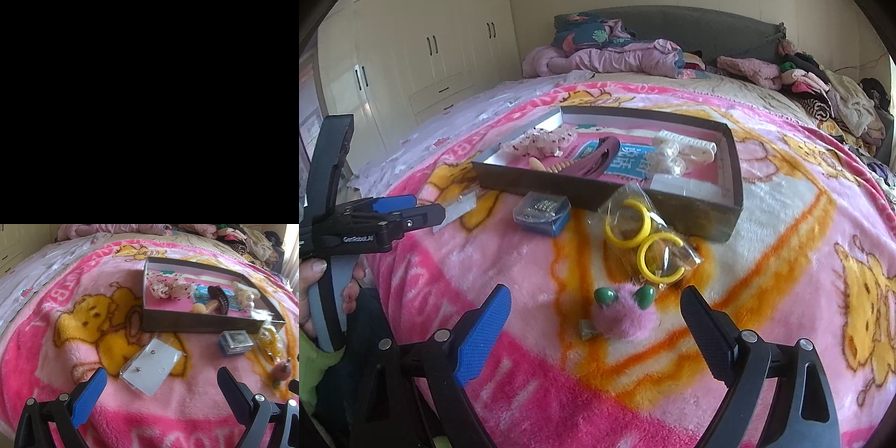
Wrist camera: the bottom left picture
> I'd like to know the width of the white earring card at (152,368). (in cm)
roughly 4.2 centimetres
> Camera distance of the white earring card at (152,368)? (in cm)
roughly 14.4 centimetres
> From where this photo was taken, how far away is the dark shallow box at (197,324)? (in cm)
roughly 18.4 centimetres
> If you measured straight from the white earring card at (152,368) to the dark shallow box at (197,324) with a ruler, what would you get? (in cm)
roughly 8.7 centimetres
